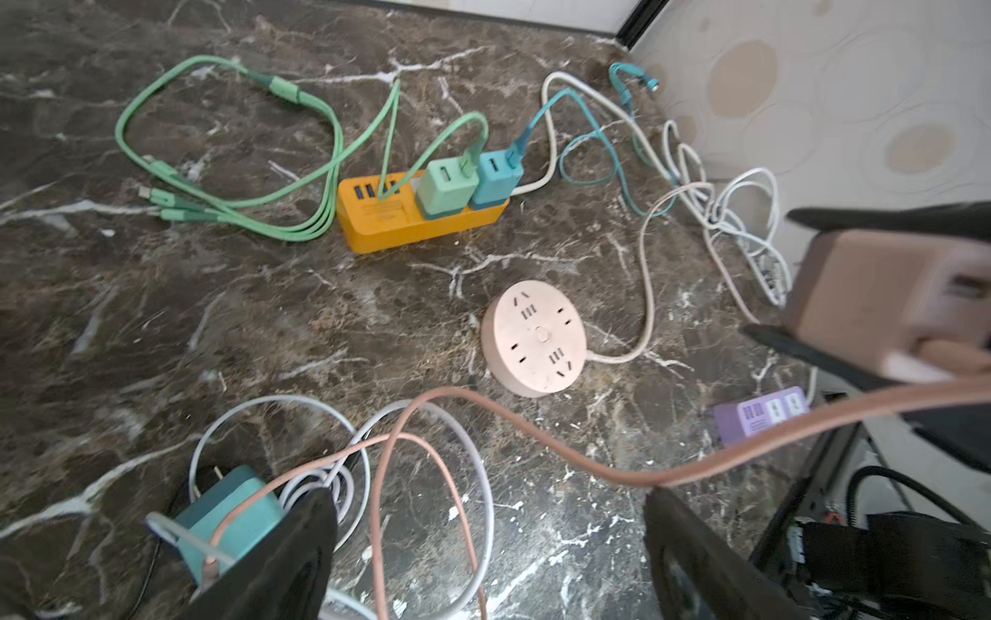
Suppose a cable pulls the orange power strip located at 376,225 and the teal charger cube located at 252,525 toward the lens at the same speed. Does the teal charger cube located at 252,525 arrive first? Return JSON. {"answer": "yes"}
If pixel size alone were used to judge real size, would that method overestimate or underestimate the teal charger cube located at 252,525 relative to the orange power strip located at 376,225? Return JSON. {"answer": "overestimate"}
